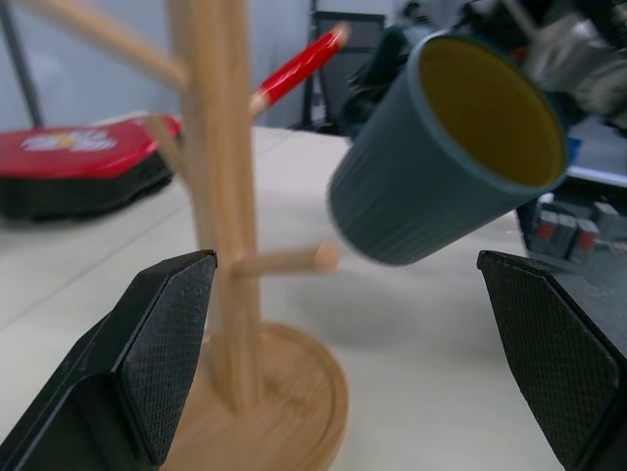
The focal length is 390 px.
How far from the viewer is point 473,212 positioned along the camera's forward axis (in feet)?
0.548

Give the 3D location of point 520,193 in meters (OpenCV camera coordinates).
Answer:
(0.083, -0.017, 0.154)

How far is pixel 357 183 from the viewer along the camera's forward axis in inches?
7.79

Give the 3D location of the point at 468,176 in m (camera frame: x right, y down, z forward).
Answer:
(0.060, -0.024, 0.150)

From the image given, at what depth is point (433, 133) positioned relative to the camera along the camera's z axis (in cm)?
14.8

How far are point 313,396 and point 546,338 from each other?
7.00 inches

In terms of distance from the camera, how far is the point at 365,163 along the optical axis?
188mm

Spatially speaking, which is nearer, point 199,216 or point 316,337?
point 199,216

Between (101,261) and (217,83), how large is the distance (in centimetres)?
29.2

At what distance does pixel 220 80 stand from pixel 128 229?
33.1cm

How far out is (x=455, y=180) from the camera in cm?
15.4

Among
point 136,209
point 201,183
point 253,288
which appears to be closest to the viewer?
point 201,183

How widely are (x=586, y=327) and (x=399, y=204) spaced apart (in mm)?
120

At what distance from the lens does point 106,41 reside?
11.4 cm

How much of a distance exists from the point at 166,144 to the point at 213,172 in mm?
26

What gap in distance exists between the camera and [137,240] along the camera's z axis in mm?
403

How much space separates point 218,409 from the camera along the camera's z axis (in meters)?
0.218

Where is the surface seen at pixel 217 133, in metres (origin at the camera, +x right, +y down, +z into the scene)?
(-0.037, -0.039, 0.148)

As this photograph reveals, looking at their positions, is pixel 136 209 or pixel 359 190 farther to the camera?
pixel 136 209

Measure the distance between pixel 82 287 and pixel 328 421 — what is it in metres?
0.245

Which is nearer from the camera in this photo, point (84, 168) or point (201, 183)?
point (201, 183)

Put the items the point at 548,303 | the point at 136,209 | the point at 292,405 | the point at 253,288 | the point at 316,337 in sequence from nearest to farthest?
1. the point at 548,303
2. the point at 253,288
3. the point at 292,405
4. the point at 316,337
5. the point at 136,209

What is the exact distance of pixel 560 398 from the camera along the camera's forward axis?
2.71 inches
